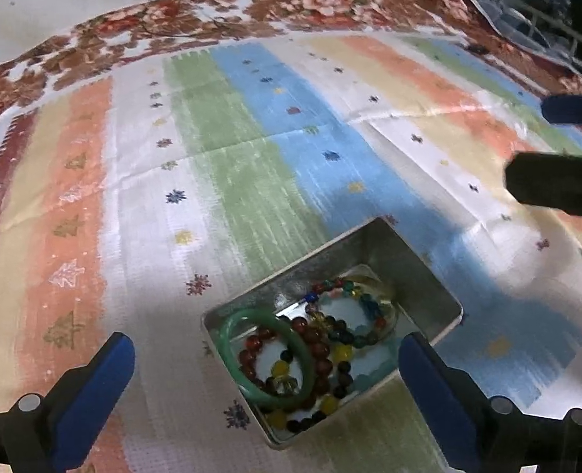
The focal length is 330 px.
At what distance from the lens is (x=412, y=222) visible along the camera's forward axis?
12.43 inches

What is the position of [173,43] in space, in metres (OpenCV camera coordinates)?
(-0.289, -0.496, 0.688)

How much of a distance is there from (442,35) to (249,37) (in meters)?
0.644

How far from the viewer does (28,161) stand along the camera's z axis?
404 mm

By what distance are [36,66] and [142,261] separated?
0.873 meters

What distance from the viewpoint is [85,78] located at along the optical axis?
589mm

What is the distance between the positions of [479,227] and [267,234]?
22.0 centimetres

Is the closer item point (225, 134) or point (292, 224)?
point (292, 224)

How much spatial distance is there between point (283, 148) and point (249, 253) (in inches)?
6.41

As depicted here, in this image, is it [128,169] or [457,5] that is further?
[457,5]

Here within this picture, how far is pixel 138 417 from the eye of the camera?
195 millimetres

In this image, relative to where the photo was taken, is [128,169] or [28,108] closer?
[128,169]

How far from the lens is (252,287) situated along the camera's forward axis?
0.636 feet

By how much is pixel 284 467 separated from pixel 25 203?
0.446 meters

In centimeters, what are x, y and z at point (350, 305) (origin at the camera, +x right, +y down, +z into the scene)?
(4.8, 5.5, 25.6)

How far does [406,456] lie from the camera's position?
16.2 centimetres

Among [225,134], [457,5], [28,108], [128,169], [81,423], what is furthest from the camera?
[457,5]

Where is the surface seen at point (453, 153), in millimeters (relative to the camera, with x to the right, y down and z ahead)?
(228, -117, 407)

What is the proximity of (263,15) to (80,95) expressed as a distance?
58.3cm

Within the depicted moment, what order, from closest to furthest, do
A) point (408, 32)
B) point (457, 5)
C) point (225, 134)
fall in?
point (225, 134) → point (408, 32) → point (457, 5)

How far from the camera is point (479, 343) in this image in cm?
21.0

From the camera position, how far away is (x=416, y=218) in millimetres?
319

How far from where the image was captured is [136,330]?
241mm
